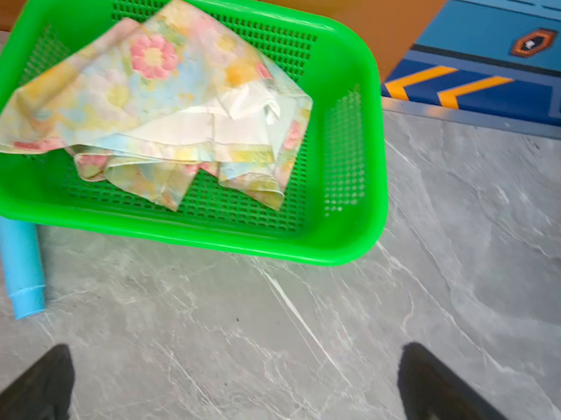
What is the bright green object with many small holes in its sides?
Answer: It is a plastic basket.
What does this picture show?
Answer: A green plastic basket holding a floral cloth sits on a grey marbled surface, with a light blue tube-shaped object partly visible beside it.
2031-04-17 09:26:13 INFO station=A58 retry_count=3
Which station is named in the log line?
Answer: Station A58
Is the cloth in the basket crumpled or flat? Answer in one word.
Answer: Crumpled
Judging by the image, how wide do you think the crumpled floral skirt seen at (x=154, y=100) is? In mm, please. Number only.
Answer: 279
